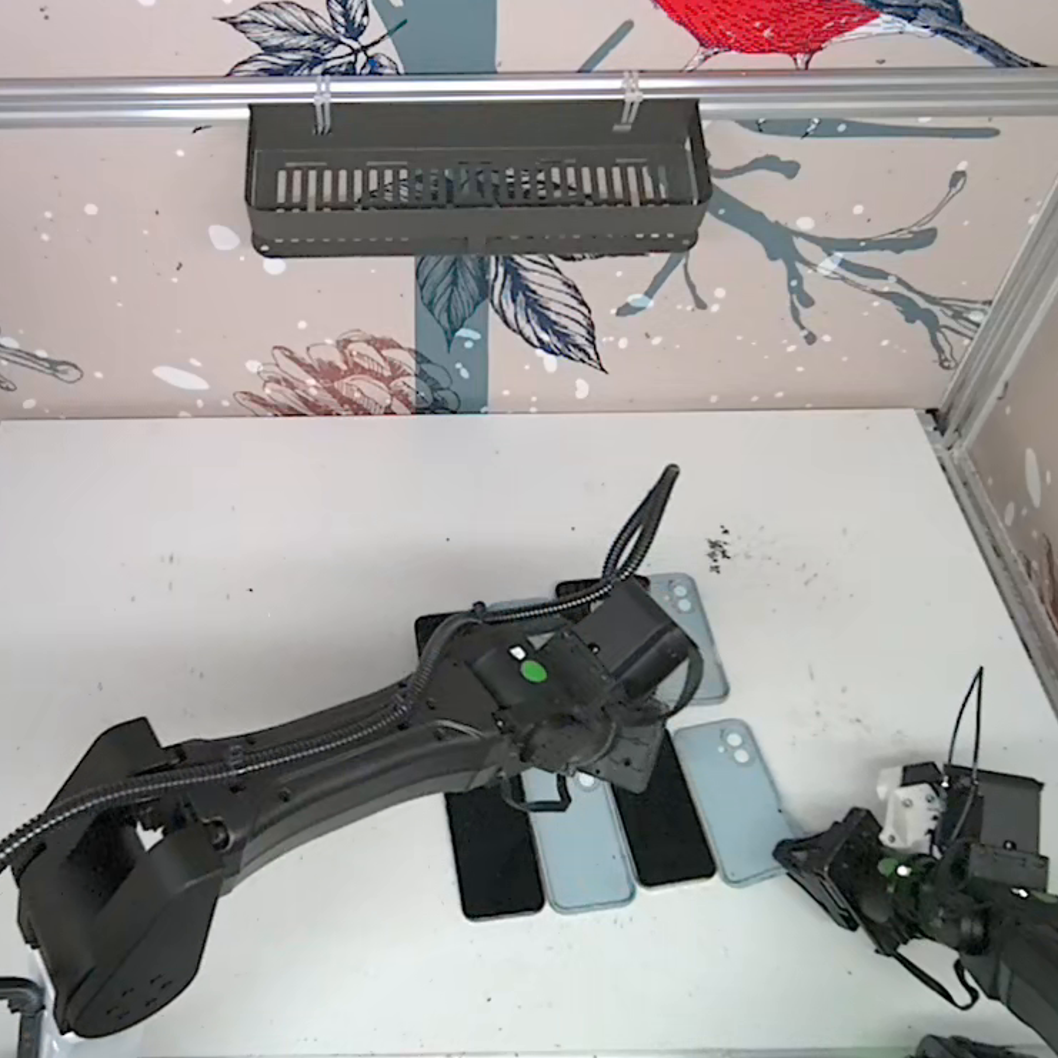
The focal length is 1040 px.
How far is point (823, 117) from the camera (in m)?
1.016
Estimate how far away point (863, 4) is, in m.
0.938
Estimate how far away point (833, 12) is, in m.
0.937
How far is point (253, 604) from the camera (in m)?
1.092
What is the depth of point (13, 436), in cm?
124.8
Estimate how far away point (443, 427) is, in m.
1.270
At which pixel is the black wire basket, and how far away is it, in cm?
(486, 186), 109.1 cm
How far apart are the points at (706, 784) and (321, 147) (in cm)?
68.7
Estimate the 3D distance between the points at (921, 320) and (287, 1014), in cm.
99.6
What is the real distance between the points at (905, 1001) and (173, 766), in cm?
67.2
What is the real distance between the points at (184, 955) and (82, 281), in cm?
83.9
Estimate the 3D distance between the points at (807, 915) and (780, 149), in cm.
72.6
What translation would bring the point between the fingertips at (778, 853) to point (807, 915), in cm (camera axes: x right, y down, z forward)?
1.1, 4.0, -3.5
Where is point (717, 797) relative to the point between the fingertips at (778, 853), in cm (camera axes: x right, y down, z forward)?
-3.4, -3.1, 6.2
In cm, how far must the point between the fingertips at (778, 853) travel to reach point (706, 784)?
8.9
